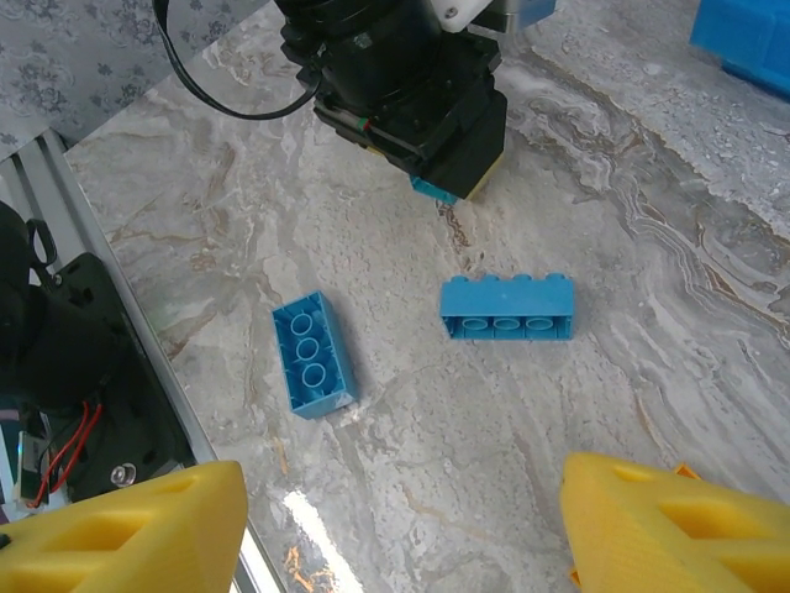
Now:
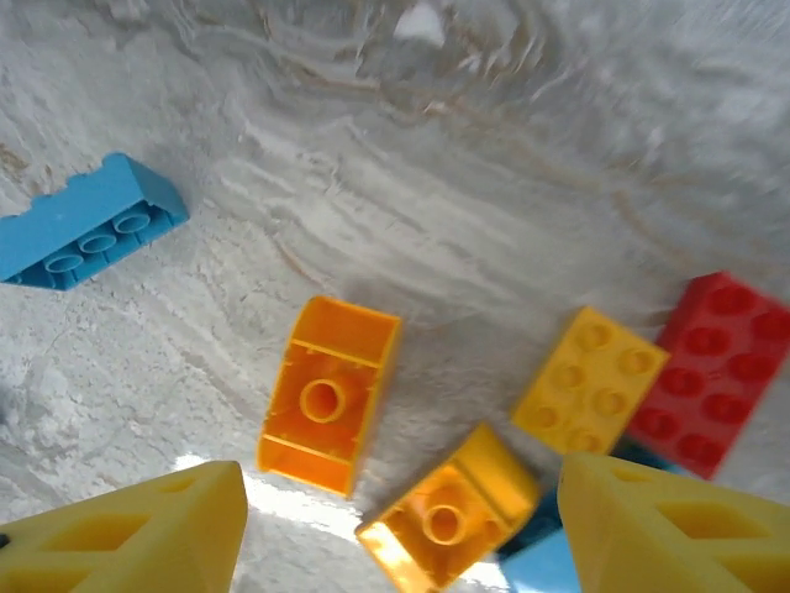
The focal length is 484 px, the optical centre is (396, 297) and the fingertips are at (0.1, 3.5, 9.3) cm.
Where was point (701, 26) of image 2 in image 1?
out of view
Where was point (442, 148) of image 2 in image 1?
out of view
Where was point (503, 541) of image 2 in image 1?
out of view
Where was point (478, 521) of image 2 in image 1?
out of view
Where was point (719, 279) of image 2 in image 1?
out of view
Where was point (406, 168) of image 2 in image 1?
[786, 400]
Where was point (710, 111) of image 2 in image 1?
out of view
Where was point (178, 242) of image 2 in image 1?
[553, 351]
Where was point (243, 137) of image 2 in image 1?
[644, 305]
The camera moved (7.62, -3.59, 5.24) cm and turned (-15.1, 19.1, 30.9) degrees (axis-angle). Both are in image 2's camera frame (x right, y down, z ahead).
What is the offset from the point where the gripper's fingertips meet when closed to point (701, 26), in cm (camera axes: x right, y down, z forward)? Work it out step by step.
In image 1: out of view, so can't triangulate
Estimated depth: about 18.7 cm
Right of the camera: about 12.0 cm
Down from the camera: about -10.6 cm
Offset = (right, down, depth) - fingertips = (12.0, -10.6, 18.7) - (0.1, 3.5, 9.3) = (11.9, -14.1, 9.4) cm
Would closing now pinch that exact spot? no
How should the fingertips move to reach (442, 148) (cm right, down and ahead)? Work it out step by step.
In image 1: out of view, so can't triangulate
Estimated depth: about 19.4 cm
Right of the camera = (x - centre x) * depth / focal length = (442 - 396) * 19.4 / 484 = 1.8 cm
Down from the camera = (y - centre y) * depth / focal length = (148 - 297) * 19.4 / 484 = -6.0 cm
Offset = (right, down, depth) - fingertips = (1.8, -6.0, 19.4) - (0.1, 3.5, 9.3) = (1.7, -9.5, 10.1) cm
Would closing now pinch that exact spot? no
